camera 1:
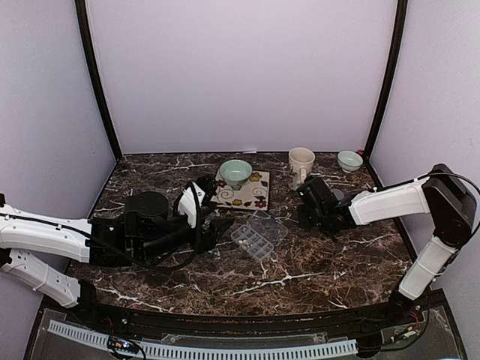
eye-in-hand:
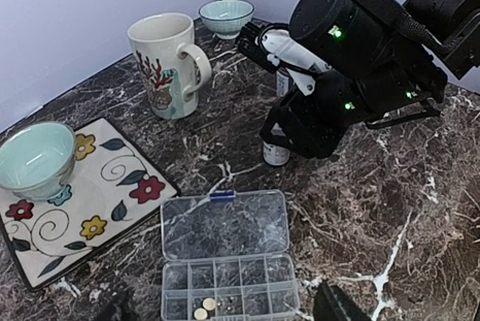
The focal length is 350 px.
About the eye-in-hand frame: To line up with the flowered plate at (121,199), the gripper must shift left.
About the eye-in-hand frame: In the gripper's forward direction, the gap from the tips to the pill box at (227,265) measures 18.8 cm.
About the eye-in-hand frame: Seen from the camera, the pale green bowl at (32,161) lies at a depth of 42.0 cm.
